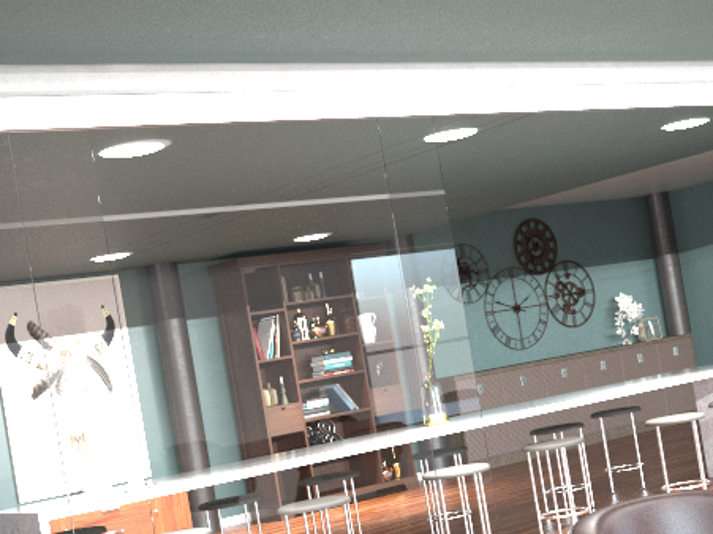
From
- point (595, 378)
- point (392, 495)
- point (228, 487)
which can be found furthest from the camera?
point (595, 378)

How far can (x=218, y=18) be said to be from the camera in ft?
12.2

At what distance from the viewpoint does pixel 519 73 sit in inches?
196

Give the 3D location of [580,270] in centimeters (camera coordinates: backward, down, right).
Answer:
(-1316, 4, 212)

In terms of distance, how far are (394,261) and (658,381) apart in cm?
345

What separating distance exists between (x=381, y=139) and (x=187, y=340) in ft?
3.34

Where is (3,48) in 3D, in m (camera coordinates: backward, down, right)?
(-3.70, -0.56, -0.90)

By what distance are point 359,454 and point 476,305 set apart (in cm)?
799

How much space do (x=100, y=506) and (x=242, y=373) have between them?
1.97 ft

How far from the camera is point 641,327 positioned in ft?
43.6

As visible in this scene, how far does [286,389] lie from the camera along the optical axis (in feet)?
14.3

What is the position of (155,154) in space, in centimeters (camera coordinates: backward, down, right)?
(-423, -33, -59)

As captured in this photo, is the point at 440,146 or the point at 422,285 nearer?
the point at 422,285

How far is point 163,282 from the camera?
13.7 feet

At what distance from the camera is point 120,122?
416cm

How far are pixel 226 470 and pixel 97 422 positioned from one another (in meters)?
0.43

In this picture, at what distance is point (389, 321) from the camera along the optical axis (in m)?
4.62

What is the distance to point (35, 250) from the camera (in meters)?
3.98

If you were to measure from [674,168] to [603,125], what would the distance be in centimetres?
480

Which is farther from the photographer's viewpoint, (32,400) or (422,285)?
(422,285)

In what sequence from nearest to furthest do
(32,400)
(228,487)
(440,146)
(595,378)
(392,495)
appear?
(32,400), (228,487), (392,495), (440,146), (595,378)

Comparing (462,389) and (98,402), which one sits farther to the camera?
(462,389)

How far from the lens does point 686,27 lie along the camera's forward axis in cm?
480
